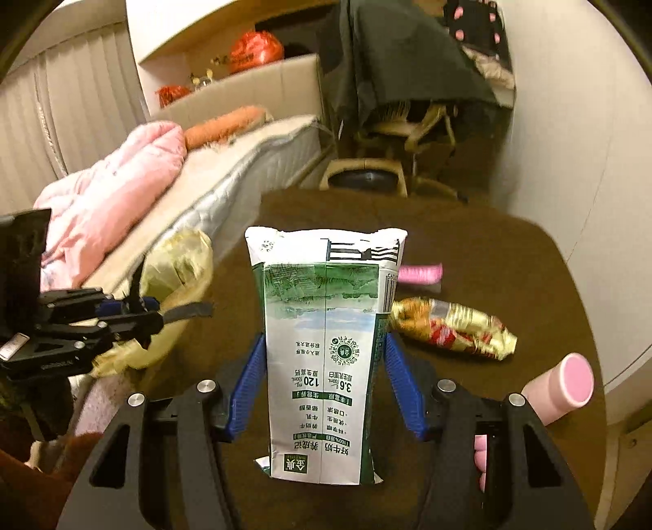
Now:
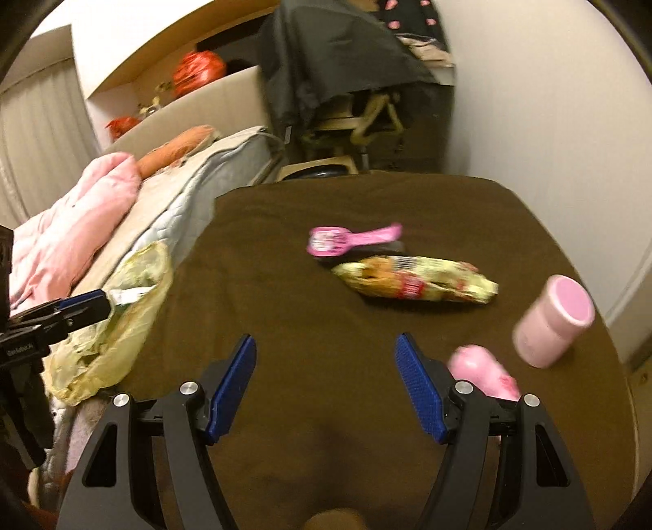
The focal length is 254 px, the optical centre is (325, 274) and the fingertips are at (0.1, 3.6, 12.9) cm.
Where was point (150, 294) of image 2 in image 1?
[190, 286]
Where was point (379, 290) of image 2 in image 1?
[413, 333]
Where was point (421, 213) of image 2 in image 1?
[463, 252]
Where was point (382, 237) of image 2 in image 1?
[423, 276]
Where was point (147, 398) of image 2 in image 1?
[163, 397]
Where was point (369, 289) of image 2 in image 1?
[404, 331]
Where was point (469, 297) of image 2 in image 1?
[488, 352]
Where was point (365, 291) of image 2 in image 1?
[400, 332]
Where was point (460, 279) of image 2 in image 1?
[484, 333]
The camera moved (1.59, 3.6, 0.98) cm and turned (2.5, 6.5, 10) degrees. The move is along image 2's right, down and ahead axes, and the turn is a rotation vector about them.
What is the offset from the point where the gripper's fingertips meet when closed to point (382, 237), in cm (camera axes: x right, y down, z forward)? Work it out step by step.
In image 1: (423, 276)
Lens distortion: small
Without the rotation = (423, 276) rotated by (-2.5, -6.5, -10) degrees = (391, 273)
Disparity in y = 273 − 237 = 36 px
Pixels from centre = 273 − 274 = -1 px
Depth = (focal length × move down − pixels from centre × move ahead) ÷ disparity = (254 × 3.6 − (-1) × 0.98) ÷ 36 = (914.4 − (-0.98)) ÷ 36 = 915.38 ÷ 36 = 25.4 cm
Right of the camera = (x − centre x) × depth ÷ focal length = (382 − 325) × 25.4 ÷ 254 = 5.7 cm
Down from the camera = (y − centre y) × depth ÷ focal length = (237 − 274) × 25.4 ÷ 254 = -3.7 cm
From the fingertips = (right, down, depth) − fingertips = (5.7, -3.7, 25.4) − (0.1, 3.6, 12.9) = (5.6, -7.3, 12.5) cm
Is that point where the fingertips would close? no
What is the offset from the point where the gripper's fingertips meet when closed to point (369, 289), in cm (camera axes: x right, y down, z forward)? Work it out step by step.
In image 1: (404, 331)
Lens distortion: small
Without the rotation = (404, 331) rotated by (-2.5, -6.5, -10) degrees = (383, 329)
Disparity in y = 329 − 289 = 40 px
Pixels from centre = 329 − 274 = 55 px
Depth = (focal length × move down − pixels from centre × move ahead) ÷ disparity = (254 × 3.6 − 55 × 0.98) ÷ 40 = (914.4 − 53.9) ÷ 40 = 860.5 ÷ 40 = 21.5 cm
Right of the camera = (x − centre x) × depth ÷ focal length = (369 − 325) × 21.5 ÷ 254 = 3.7 cm
Down from the camera = (y − centre y) × depth ÷ focal length = (289 − 274) × 21.5 ÷ 254 = 1.3 cm
From the fingertips = (right, down, depth) − fingertips = (3.7, 1.3, 21.5) − (0.1, 3.6, 12.9) = (3.6, -2.3, 8.6) cm
Is that point where the fingertips would close? no
